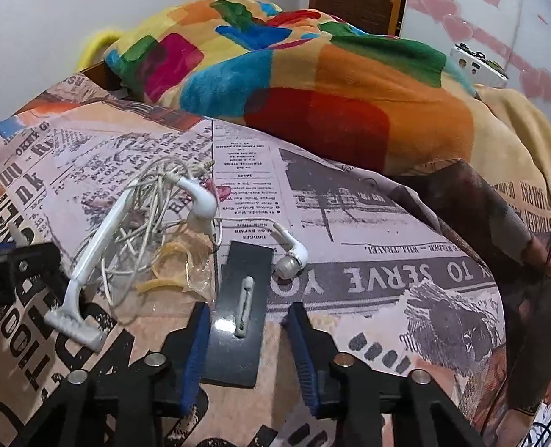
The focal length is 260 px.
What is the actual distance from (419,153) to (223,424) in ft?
0.87

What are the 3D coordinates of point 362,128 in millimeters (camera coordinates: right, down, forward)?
(91, -98, 246)

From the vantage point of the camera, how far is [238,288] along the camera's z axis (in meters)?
0.13

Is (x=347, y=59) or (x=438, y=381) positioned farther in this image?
(x=347, y=59)

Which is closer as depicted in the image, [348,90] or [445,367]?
[445,367]

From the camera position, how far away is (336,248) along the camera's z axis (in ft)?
0.51

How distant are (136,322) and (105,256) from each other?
0.158 feet

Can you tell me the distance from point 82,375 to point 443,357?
173 mm

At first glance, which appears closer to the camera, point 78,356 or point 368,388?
point 368,388

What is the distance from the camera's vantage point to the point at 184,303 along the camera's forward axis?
123mm

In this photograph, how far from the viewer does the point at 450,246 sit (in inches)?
6.59

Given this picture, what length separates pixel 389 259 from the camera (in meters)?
0.15

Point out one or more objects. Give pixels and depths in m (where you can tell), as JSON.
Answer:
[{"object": "small white clip", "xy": [243, 305], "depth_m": 0.123}, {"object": "dark brown cloth", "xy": [486, 220]}, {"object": "white razor", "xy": [92, 263], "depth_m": 0.111}, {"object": "multicoloured patchwork blanket", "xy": [296, 72], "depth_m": 0.264}]

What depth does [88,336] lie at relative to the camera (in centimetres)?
9.9

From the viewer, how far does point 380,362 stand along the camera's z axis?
0.11m

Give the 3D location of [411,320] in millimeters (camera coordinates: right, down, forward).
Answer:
(79, 53, 128)

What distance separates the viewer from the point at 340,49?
0.824 ft

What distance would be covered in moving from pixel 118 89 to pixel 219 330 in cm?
73.0
